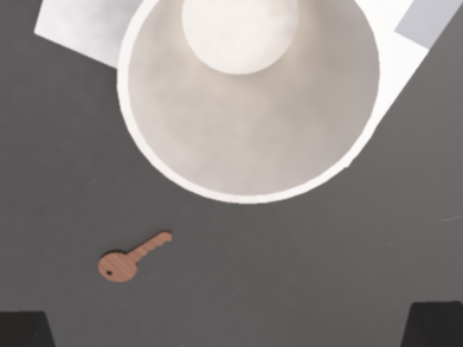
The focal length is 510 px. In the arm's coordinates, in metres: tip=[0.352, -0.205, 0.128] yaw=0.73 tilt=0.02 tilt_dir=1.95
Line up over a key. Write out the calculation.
Key: at (128, 261)
Where the gripper would land: (218, 48)
Offset right in the picture ≈ -0.060 m
Offset up in the picture ≈ -0.134 m
Picture right, in the arm's axes = (cos(yaw), sin(yaw)) = (cos(0.73), sin(0.73)) = (0.745, 0.667)
Picture up, in the arm's axes = (-sin(yaw), cos(yaw)) = (-0.667, 0.745)
Move = offset right × picture right + offset up × picture up = -0.060 × (0.745, 0.667) + (-0.134) × (-0.667, 0.745) = (0.045, -0.140) m
Target = tip + move = (0.352, -0.205) + (0.045, -0.140) = (0.397, -0.345) m
Length of the move = √(0.045² + (-0.140)²) = 0.147 m
Already lined up (within 0.02 m)? 0.147 ≥ 0.02, so no
